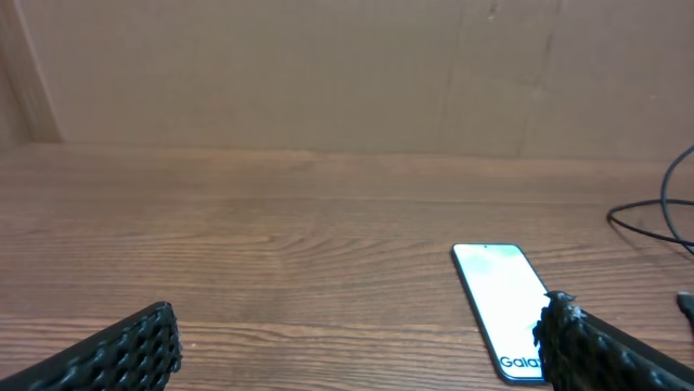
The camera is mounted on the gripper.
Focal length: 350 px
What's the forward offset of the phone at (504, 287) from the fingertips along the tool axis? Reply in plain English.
The forward offset of the phone at (504, 287) from the gripper's fingertips along the gripper's axis is 7.3 inches.
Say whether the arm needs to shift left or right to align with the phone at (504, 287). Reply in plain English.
Relative to the end effector, the phone at (504, 287) falls on the right.
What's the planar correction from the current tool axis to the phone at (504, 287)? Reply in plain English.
The in-plane displacement from the gripper axis to the phone at (504, 287) amounts to 5.7 inches to the right and 5.8 inches down.
